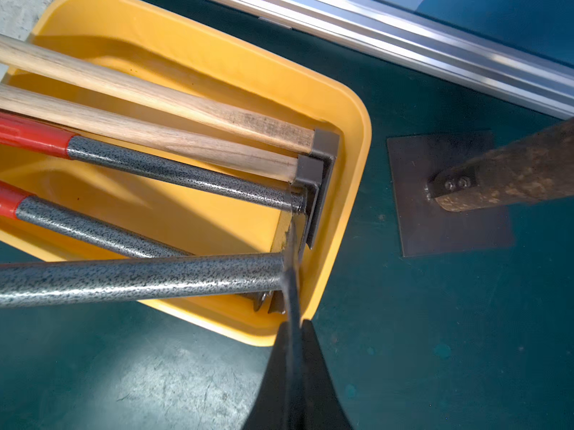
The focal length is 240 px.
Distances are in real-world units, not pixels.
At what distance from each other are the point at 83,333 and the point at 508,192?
0.462m

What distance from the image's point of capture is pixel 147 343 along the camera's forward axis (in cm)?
28.5

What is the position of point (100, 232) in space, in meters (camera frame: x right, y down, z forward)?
(-0.169, 0.015, 0.222)

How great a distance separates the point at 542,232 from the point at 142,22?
53.1 centimetres

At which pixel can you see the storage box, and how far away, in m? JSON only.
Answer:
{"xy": [169, 208], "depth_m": 0.294}

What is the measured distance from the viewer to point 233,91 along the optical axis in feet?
0.968

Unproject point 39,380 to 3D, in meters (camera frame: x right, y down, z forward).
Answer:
(-0.277, 0.173, 0.279)

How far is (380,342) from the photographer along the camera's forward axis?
0.288 meters

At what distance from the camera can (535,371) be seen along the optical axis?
11.37 inches

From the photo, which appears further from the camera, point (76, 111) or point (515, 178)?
point (76, 111)

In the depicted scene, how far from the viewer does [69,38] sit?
25.3 centimetres

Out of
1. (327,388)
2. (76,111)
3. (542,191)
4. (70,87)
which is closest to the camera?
(327,388)

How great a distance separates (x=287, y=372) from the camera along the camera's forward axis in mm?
76

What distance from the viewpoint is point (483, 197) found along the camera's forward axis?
235 millimetres

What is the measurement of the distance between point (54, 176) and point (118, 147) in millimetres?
119

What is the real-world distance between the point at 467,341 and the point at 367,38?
0.358 meters

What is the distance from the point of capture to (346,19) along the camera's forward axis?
0.268 meters
